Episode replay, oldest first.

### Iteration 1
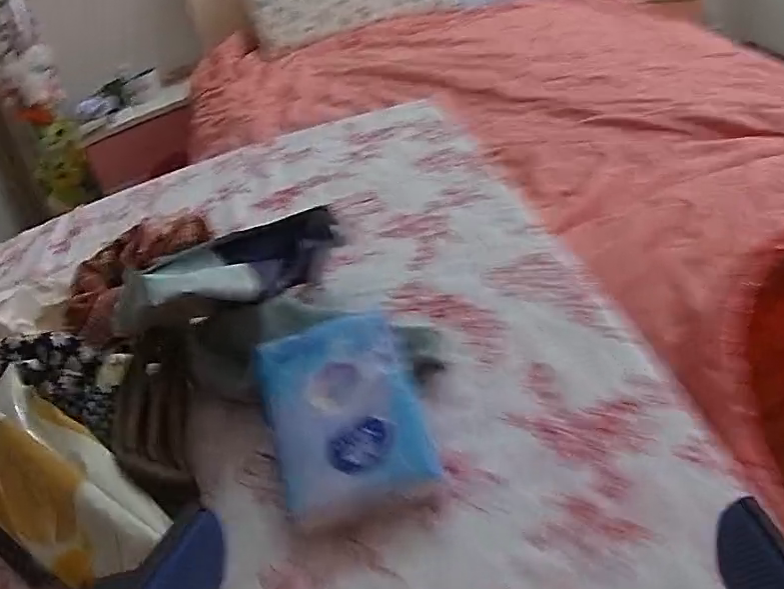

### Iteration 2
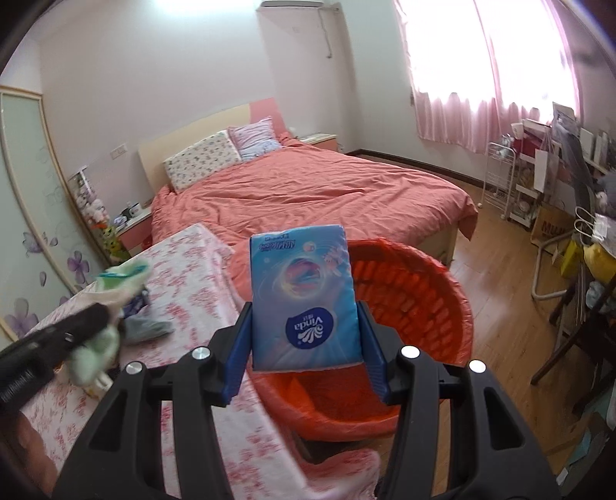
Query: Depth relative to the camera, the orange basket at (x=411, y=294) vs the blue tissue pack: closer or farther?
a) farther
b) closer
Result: a)
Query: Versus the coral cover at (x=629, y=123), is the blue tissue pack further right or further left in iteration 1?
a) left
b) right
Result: a)
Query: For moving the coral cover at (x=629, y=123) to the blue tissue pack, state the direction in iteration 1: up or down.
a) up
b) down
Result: b)
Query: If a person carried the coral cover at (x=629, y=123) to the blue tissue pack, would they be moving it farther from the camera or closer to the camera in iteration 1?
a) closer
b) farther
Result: a)
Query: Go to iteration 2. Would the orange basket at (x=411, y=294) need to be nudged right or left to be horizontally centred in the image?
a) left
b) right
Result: a)
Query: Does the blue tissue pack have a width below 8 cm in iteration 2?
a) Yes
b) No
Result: a)
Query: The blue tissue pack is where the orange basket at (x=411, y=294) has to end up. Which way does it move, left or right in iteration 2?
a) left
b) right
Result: a)
